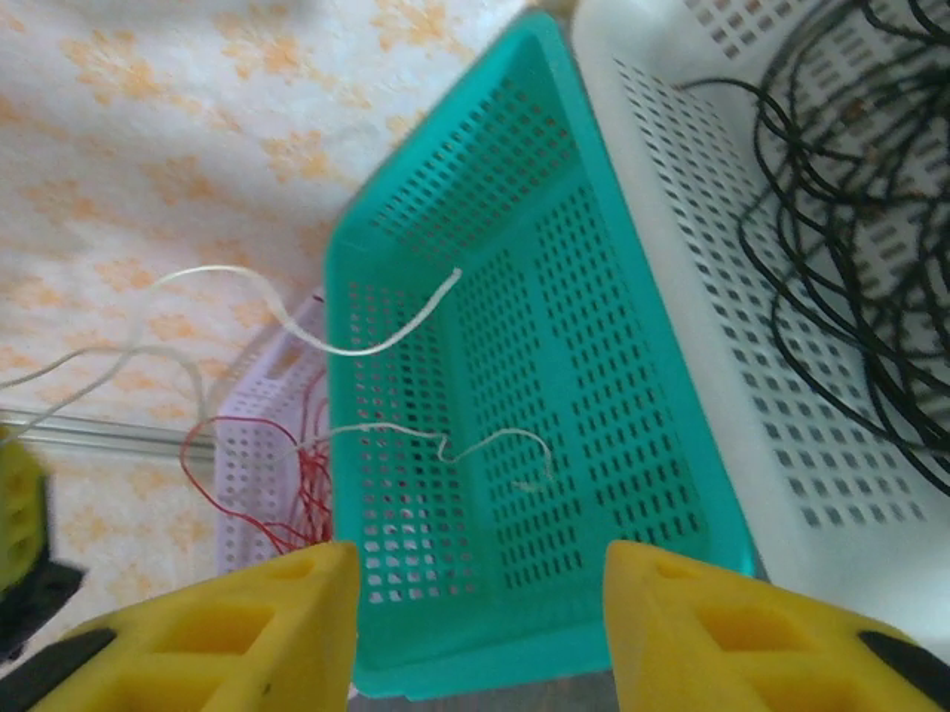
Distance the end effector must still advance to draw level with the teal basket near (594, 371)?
26.8 cm
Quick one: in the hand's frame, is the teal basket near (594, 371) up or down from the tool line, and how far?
down: 10.6 cm
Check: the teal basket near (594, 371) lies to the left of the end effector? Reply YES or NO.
NO
